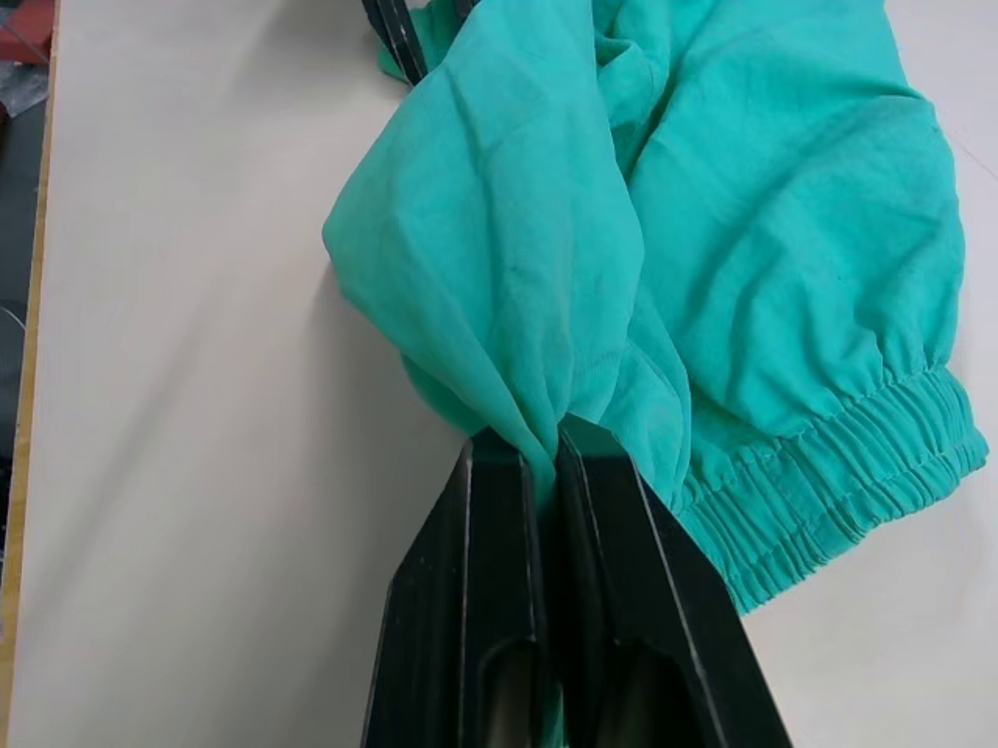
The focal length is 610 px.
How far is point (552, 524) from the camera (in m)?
0.075
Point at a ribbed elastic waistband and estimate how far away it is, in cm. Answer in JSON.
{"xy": [791, 507], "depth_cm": 12.7}
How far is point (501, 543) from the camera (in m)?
0.064
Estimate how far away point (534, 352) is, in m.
0.086
